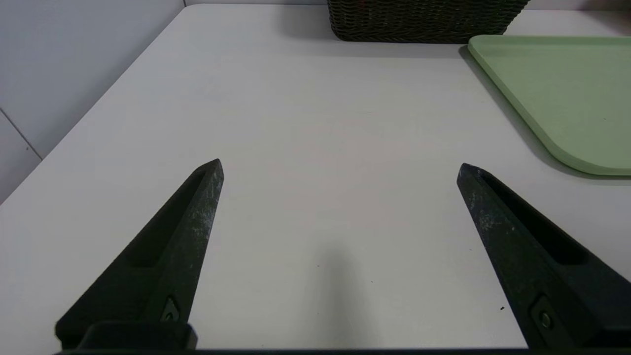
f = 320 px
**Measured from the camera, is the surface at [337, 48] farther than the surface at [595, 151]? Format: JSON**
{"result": true}

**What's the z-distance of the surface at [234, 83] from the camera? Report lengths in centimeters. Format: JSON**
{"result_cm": 35.1}

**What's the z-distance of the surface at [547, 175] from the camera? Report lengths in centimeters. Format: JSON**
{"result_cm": 25.1}

